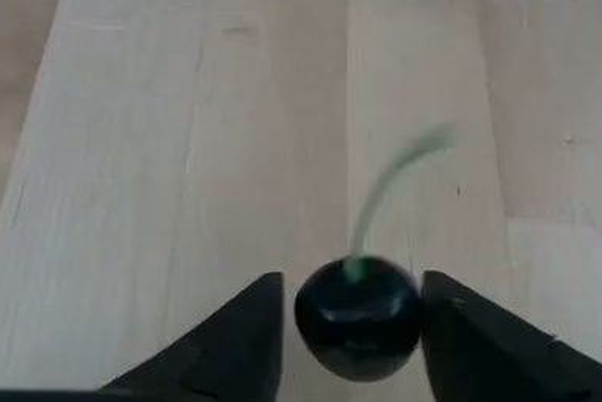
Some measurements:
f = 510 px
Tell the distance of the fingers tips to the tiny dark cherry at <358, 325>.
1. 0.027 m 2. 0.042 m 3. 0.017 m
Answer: 3. 0.017 m
